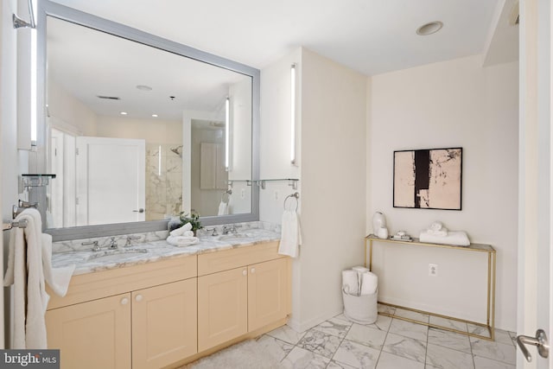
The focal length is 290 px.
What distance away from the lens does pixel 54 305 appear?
1.55m

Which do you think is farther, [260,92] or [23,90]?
[260,92]

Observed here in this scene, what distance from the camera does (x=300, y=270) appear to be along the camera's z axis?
2.63 meters

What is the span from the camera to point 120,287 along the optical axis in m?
1.77

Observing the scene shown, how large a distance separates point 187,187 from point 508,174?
2955 mm

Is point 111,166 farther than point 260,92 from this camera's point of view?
No

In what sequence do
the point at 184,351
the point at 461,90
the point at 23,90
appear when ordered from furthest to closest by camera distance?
the point at 461,90, the point at 184,351, the point at 23,90

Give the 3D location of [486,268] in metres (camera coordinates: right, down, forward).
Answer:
(2.00, 0.80, 2.74)

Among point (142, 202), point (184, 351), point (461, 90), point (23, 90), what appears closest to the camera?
point (23, 90)

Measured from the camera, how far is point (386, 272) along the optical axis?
10.7 feet

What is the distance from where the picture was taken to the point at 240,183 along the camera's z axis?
3.04 m

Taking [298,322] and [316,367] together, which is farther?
[298,322]

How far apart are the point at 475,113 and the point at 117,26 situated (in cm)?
325

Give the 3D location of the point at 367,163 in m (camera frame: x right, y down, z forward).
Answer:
(1.08, -0.24, 3.40)

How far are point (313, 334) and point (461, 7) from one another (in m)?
2.81

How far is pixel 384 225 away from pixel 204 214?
1.96m

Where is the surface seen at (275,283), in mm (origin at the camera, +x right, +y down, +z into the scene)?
(-12, 897, 2600)

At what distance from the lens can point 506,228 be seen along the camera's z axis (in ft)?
8.70

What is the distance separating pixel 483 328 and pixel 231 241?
2.46m

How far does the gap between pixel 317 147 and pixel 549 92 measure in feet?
6.85

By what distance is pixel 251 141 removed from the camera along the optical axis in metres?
3.12

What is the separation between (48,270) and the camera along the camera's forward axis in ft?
4.39

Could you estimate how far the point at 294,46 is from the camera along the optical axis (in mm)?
2613
